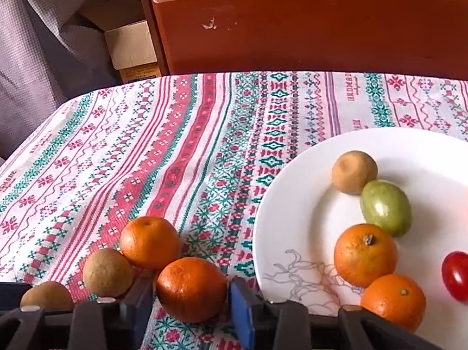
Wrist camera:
(1) If you covered the right half of this photo with your hand, would most of the smaller orange at pixel 149,241 still be visible?
(A) no
(B) yes
Solution: B
(2) If the hand sits mid-frame, which side of it, left or right, has less room to spare because of the smaller orange at pixel 149,241?
(A) right
(B) left
Solution: B
